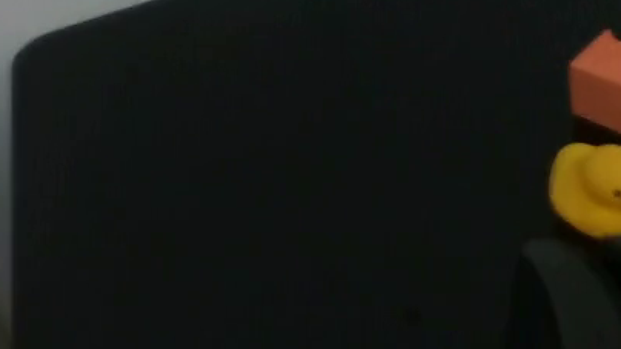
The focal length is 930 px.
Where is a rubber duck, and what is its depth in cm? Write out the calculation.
Pixel: (603, 189)
Edges: (603, 145), (603, 237)
Size in the image = 237 - 145 = 92 px
Actual size ≈ 4.7 cm
Depth = focal length * actual size / size in the image = 930 * 4.7 / 92 = 47.5 cm
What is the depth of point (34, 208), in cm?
62.2
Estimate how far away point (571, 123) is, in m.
0.560
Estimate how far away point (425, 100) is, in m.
0.609
